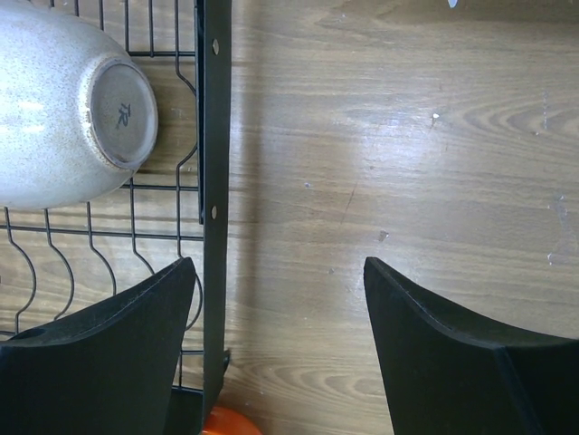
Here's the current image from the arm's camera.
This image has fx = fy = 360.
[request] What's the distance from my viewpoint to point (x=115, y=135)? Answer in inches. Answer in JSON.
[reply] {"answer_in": 8}
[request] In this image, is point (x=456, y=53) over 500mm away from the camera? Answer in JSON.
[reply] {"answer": false}
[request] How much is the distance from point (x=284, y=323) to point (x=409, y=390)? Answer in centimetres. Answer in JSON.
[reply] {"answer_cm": 20}
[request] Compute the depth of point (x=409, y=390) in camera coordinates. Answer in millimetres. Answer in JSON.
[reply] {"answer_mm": 94}
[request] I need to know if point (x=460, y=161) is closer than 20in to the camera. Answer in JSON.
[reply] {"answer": true}
